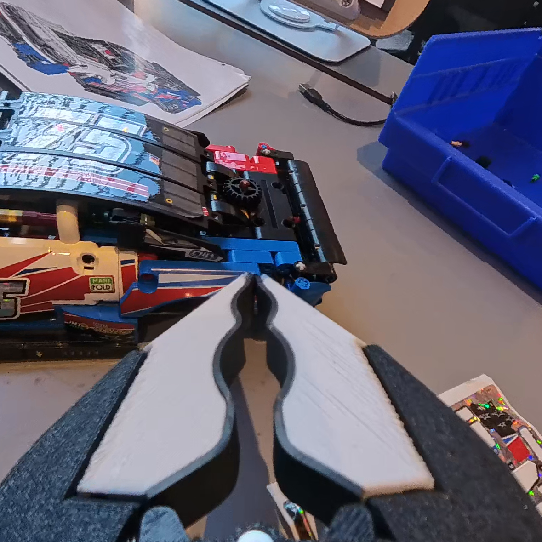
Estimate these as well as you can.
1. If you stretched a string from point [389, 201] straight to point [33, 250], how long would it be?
~0.281 m
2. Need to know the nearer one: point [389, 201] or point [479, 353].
point [479, 353]
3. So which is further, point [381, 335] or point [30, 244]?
point [381, 335]
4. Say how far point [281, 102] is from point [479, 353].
~0.308 m
